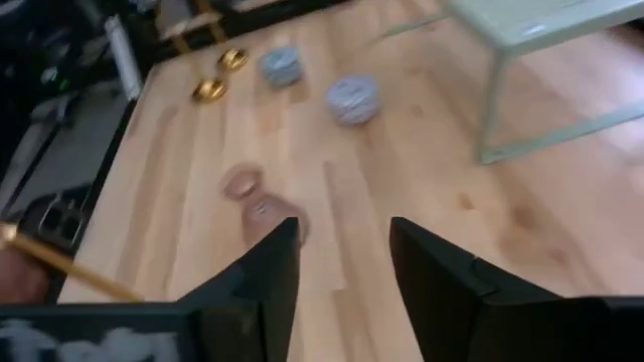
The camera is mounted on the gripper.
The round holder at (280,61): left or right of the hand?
Left
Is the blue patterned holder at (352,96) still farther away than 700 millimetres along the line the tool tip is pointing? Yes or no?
No
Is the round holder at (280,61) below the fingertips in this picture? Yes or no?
No
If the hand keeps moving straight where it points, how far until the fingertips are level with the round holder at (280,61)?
16.6 inches
